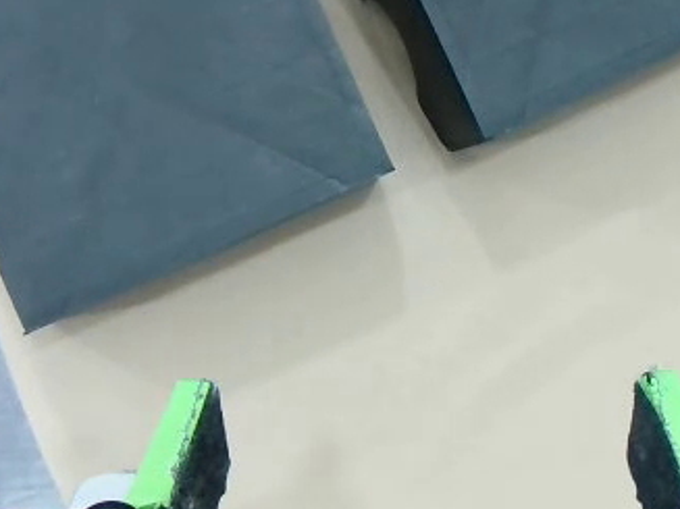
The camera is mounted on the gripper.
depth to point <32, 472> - 1.243 meters
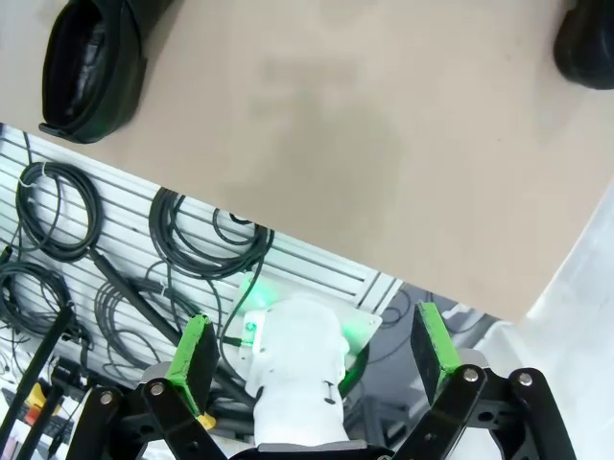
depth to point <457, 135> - 0.303 meters
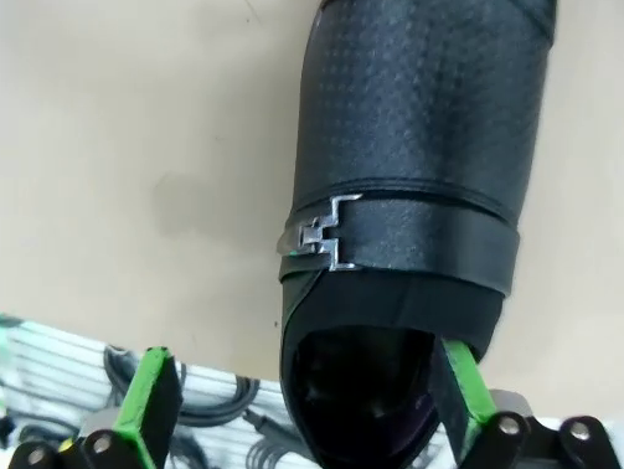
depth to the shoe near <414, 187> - 0.127 meters
